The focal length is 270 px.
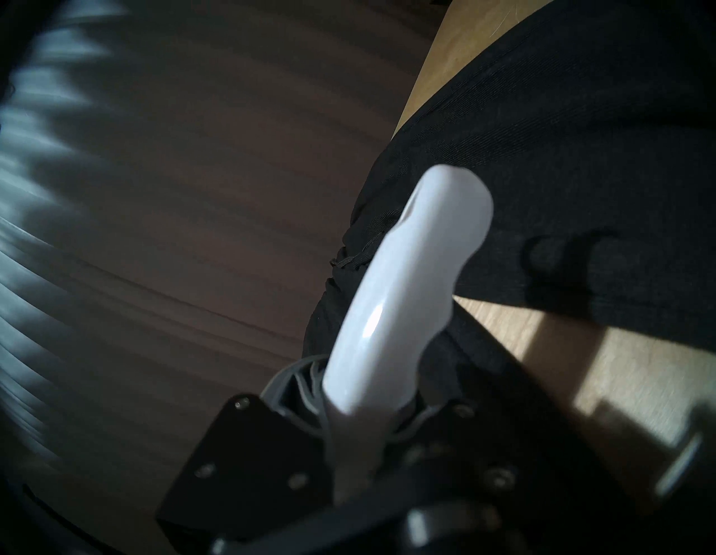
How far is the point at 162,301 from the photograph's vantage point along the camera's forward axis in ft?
3.514

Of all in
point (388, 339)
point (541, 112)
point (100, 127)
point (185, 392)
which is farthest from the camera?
point (185, 392)

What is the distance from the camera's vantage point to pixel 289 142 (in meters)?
1.026

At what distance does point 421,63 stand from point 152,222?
1259 mm

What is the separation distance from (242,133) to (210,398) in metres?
1.176

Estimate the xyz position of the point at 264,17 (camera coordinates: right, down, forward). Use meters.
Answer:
(-0.339, -0.974, 0.854)

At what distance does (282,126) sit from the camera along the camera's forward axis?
100.1cm

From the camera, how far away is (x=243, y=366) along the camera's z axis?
1.197 meters

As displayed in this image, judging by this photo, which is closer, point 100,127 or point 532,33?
point 532,33

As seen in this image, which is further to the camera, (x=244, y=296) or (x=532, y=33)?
(x=244, y=296)

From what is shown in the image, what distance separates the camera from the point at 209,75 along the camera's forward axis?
2.936 feet

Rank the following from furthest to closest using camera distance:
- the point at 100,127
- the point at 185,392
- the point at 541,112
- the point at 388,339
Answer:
the point at 185,392 > the point at 100,127 > the point at 541,112 > the point at 388,339

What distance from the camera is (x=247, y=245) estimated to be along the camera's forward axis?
110.9 cm

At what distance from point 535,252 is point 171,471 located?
6.401 feet

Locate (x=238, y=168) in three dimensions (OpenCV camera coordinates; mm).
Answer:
(-455, -419, 1029)

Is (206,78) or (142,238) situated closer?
(206,78)

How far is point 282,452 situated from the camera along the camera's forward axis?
61mm

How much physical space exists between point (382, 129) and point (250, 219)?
2.114ft

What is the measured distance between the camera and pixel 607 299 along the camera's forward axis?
7.3cm

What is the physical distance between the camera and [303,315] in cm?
120.9

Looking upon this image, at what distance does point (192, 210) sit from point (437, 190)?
1.195 m

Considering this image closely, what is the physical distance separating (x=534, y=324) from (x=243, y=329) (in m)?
1.211

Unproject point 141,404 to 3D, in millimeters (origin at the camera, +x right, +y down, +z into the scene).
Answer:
(-1040, 635, 1153)
